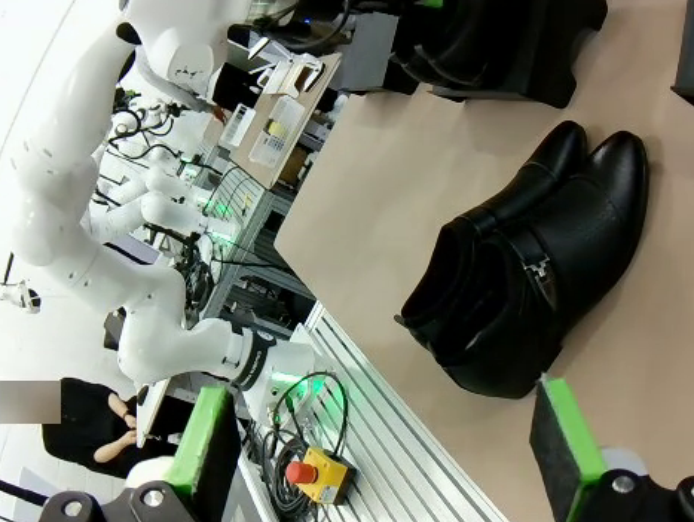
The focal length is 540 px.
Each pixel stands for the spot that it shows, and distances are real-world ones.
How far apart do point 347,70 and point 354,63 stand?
34 millimetres

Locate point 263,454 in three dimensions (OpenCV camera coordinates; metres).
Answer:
(-0.176, 0.405, 1.073)

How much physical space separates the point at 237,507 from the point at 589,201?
0.946 metres

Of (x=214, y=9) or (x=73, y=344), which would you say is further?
(x=73, y=344)

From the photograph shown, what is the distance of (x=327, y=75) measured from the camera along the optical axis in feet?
7.312

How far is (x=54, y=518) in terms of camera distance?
0.288 feet

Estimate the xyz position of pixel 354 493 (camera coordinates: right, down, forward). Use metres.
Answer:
(0.010, 0.389, 0.847)

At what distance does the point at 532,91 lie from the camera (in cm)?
54.5

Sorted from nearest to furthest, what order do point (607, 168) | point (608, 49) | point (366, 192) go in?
point (607, 168), point (608, 49), point (366, 192)

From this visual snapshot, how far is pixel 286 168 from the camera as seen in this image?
7.175 ft

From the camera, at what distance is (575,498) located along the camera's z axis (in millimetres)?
95

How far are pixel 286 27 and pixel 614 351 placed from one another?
0.460 m

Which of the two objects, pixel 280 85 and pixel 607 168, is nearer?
pixel 607 168

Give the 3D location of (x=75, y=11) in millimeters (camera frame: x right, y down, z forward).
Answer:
(-1937, -1747, 3182)

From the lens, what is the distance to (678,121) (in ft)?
1.378

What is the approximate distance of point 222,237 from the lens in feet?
7.507

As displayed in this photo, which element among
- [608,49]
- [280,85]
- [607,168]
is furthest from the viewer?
[280,85]

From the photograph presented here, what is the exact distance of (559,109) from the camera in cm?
57.6

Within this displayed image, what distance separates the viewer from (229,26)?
503 millimetres

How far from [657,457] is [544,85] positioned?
0.405 m

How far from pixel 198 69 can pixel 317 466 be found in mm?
643

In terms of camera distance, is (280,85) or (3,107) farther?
(3,107)

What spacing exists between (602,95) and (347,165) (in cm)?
59.3
